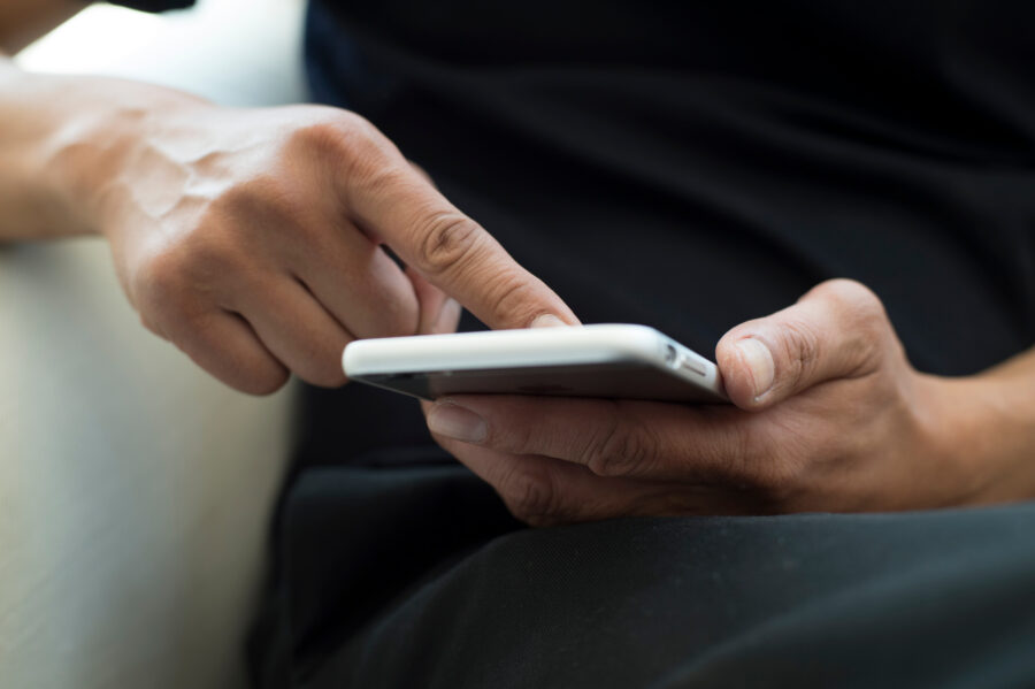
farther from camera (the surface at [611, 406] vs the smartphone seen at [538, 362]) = surface at [611, 406]
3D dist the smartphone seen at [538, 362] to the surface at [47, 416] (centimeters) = 18.0
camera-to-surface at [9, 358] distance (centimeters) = 32.9
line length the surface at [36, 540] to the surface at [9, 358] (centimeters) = 5.3
